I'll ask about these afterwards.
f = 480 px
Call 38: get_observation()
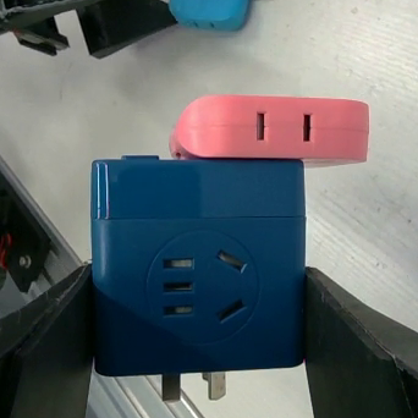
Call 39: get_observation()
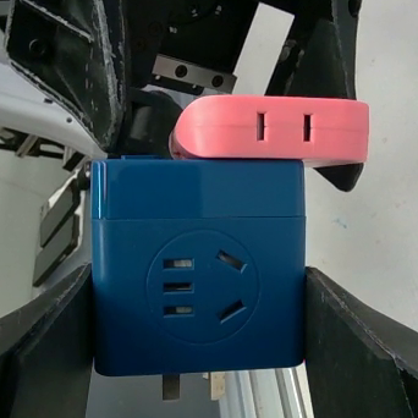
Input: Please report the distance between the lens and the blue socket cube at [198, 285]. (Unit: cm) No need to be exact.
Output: 13
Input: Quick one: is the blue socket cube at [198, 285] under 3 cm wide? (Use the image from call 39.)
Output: No.
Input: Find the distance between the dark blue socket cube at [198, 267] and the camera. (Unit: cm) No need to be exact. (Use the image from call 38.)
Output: 13
